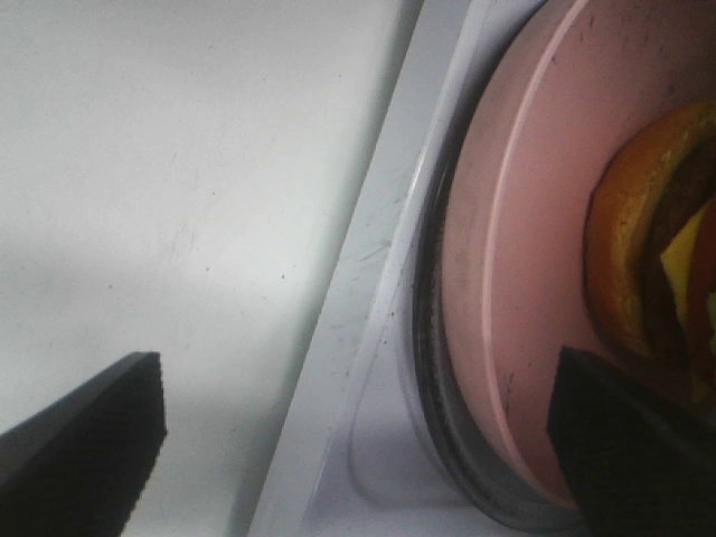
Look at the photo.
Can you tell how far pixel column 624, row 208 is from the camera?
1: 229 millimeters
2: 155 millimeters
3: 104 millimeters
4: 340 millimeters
1
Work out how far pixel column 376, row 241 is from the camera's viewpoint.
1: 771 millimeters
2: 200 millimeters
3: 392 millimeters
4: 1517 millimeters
2
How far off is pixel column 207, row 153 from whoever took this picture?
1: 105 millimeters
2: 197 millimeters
2
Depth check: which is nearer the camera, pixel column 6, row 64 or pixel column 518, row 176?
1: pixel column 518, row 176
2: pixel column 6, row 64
2
